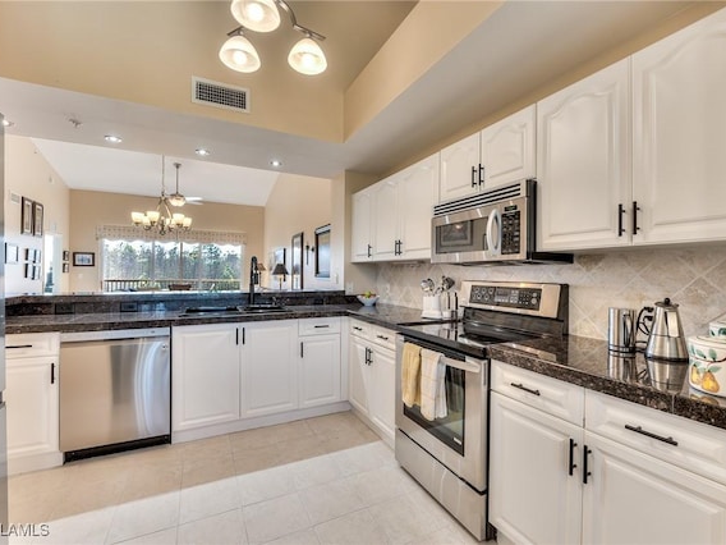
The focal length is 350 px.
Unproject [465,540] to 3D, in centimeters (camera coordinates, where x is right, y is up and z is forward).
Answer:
(50, -129, 167)

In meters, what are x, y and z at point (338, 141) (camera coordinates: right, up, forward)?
(-0.21, 1.11, 2.96)

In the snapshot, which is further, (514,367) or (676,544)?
(514,367)

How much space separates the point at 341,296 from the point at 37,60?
280 cm

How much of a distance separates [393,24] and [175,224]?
17.6ft

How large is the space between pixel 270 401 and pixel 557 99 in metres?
2.85

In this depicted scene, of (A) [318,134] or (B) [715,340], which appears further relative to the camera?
(A) [318,134]

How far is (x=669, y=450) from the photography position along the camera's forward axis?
102 cm

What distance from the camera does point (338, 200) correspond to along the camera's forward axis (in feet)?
12.8

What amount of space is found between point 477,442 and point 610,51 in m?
2.04

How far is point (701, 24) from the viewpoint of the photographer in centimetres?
118

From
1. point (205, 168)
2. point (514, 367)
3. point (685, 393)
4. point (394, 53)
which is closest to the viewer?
point (685, 393)

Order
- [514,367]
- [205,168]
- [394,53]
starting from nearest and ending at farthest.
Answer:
[514,367]
[394,53]
[205,168]

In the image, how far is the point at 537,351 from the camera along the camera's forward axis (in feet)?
5.07

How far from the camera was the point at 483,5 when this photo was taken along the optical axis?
60.8 inches

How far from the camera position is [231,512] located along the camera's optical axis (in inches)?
74.2

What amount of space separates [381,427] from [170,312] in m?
1.95

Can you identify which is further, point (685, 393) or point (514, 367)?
point (514, 367)

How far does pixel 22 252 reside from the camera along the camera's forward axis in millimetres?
4997

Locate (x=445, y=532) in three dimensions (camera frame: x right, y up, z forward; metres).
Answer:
(0.41, -1.29, 1.72)

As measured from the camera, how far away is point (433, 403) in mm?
1844

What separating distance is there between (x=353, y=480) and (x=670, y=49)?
258 cm

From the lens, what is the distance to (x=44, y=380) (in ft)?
7.41
